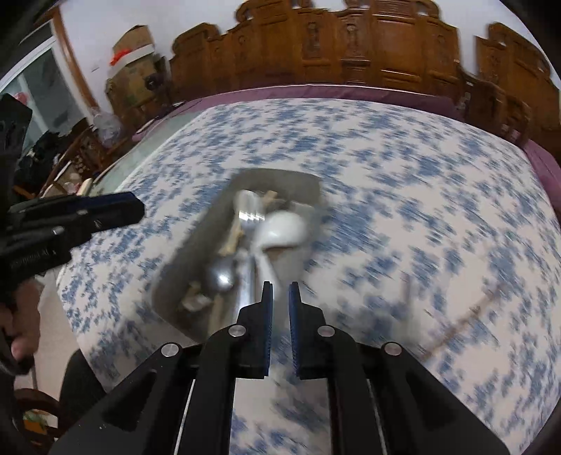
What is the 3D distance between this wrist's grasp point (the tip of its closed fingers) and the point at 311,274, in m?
0.10

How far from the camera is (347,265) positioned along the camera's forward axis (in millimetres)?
223

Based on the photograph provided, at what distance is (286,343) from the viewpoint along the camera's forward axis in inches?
7.43

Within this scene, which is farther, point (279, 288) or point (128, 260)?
point (128, 260)

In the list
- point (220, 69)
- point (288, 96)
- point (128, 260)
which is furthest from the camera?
point (220, 69)

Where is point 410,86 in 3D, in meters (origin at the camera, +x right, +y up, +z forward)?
(0.670, 0.768, 0.753)

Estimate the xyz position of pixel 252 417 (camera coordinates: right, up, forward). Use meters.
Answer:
(-0.024, -0.169, 0.147)

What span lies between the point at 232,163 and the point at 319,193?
22.0 cm

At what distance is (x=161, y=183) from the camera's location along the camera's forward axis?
42.2 cm

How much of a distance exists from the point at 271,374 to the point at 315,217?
7.42 inches

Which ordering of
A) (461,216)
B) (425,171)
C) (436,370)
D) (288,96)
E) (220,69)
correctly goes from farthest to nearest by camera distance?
(220,69) → (288,96) → (425,171) → (461,216) → (436,370)

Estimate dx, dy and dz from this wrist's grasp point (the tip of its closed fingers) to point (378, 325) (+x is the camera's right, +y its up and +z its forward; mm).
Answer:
(93, -49, 49)

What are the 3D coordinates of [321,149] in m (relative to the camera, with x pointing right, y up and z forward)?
(0.076, 0.156, 0.360)

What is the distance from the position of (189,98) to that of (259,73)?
0.73m

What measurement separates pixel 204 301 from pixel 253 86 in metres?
1.43

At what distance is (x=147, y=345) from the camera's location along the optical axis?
20.8cm

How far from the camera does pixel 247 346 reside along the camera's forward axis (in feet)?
0.24

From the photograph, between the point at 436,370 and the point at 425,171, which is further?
the point at 425,171

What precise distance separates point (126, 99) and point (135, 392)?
2118 millimetres

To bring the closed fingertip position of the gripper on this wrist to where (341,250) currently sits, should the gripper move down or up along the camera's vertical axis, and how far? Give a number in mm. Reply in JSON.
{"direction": "up", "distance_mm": 21}

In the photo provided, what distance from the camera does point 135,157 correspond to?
606 millimetres

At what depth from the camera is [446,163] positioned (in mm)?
281

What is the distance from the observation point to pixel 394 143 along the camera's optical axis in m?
0.34

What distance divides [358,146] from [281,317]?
314 mm

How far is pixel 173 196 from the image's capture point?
37.7cm

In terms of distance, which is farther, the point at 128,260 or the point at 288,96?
the point at 288,96

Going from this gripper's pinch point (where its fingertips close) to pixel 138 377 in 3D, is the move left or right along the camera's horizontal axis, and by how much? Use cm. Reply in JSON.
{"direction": "left", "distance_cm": 4.8}
